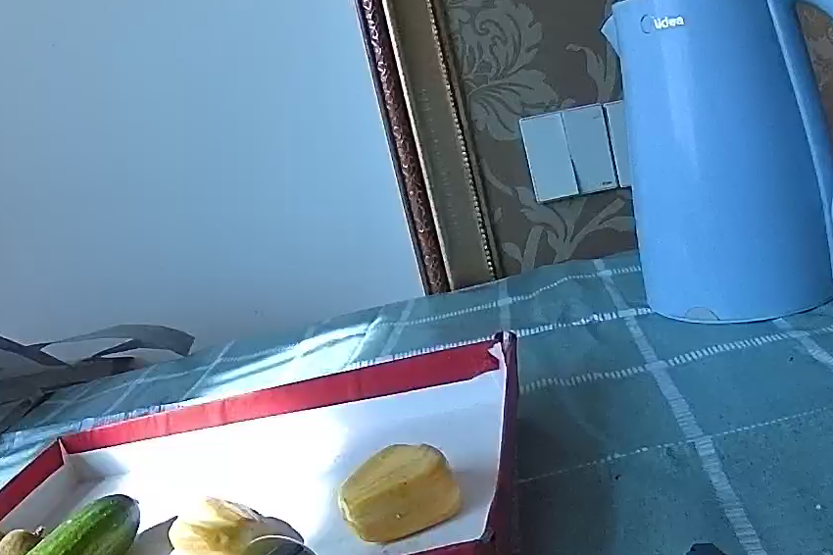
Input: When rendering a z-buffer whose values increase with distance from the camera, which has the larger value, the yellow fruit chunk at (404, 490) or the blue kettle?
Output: the blue kettle
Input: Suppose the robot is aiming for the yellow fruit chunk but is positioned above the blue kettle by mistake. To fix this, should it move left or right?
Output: left
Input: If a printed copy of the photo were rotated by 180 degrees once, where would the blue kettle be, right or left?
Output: left
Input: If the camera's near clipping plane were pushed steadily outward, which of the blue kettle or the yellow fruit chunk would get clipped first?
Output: the yellow fruit chunk
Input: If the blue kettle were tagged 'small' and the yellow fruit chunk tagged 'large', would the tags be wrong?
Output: yes
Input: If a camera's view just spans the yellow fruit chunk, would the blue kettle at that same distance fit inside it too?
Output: no
